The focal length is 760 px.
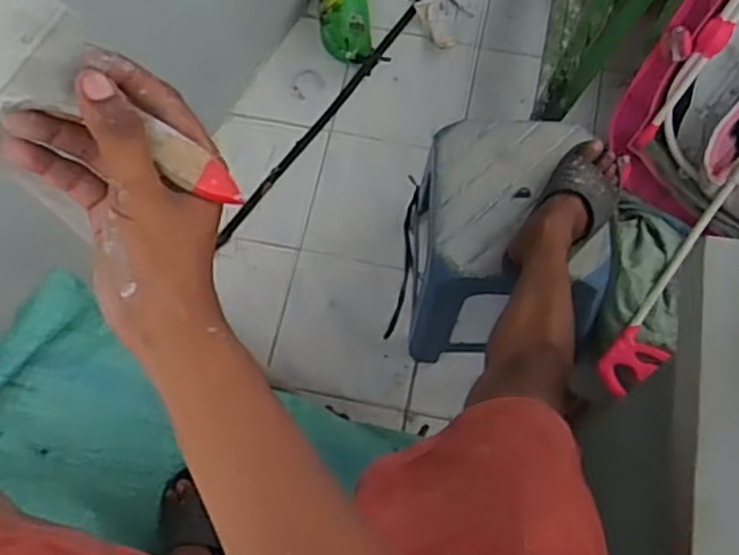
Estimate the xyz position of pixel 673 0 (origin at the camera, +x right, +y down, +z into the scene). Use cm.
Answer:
(51.1, -46.4, 123.9)

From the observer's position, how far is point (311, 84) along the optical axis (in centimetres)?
177.5

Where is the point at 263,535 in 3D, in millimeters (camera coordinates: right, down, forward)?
(-53, 130, 388)

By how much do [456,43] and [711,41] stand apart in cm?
67.8

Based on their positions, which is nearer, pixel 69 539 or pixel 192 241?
pixel 192 241

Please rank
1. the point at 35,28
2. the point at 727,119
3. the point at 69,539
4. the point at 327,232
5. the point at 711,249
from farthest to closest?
1. the point at 327,232
2. the point at 727,119
3. the point at 711,249
4. the point at 69,539
5. the point at 35,28

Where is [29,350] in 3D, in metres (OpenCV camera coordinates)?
(-0.470, 0.102, 1.092)

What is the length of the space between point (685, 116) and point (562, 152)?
0.366 m

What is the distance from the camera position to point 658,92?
135.3cm

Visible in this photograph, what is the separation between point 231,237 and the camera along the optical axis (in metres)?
1.713

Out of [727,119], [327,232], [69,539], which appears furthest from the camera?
[327,232]

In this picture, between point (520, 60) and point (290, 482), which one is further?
point (520, 60)

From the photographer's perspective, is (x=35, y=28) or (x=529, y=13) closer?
(x=35, y=28)

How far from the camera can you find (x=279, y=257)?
154.8cm

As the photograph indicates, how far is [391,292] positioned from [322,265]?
0.157 meters

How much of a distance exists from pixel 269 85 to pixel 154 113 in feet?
4.705

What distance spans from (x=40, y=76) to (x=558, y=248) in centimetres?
75.9

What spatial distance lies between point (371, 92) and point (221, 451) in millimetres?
1488

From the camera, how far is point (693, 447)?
62.7 centimetres

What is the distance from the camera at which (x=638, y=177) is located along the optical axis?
4.668 ft

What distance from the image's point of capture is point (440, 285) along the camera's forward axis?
3.954 ft

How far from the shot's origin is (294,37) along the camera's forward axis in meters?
1.769

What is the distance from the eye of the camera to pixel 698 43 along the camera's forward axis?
1321mm
